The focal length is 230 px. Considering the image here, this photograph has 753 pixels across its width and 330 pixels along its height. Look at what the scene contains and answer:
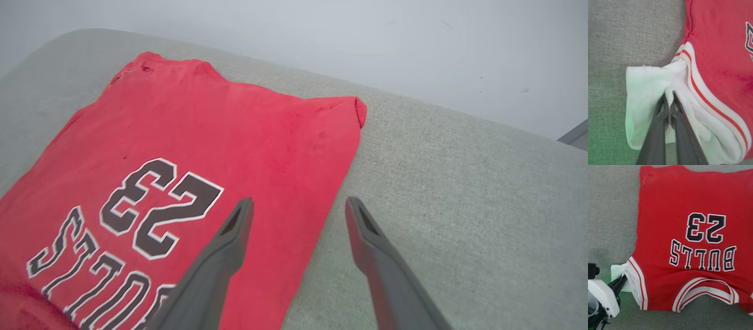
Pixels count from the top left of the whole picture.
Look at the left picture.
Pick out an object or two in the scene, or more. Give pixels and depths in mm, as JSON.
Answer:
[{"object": "pale wall", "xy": [321, 41], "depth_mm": 407}]

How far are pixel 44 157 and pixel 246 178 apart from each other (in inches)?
9.59

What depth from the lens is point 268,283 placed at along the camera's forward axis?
178mm

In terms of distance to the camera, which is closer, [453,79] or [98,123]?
[98,123]

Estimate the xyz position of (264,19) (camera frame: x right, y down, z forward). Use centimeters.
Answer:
(-5.4, -26.7, 41.6)

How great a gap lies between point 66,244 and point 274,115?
0.24 m

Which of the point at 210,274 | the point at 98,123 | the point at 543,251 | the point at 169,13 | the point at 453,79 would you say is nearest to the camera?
the point at 210,274

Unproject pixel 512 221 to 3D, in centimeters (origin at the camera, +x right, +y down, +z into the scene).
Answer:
(19.4, 5.2, 19.5)

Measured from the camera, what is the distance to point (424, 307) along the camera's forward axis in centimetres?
6.1

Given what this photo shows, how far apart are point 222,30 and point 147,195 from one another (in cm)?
40.1

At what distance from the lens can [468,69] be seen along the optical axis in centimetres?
34.3

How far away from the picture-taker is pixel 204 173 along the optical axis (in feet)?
0.74

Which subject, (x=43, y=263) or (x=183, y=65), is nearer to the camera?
(x=43, y=263)

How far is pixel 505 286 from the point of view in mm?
170

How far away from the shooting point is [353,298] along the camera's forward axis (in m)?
0.17

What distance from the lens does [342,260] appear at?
185 millimetres

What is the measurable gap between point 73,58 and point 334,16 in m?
0.47

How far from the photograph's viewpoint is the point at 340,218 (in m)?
0.20
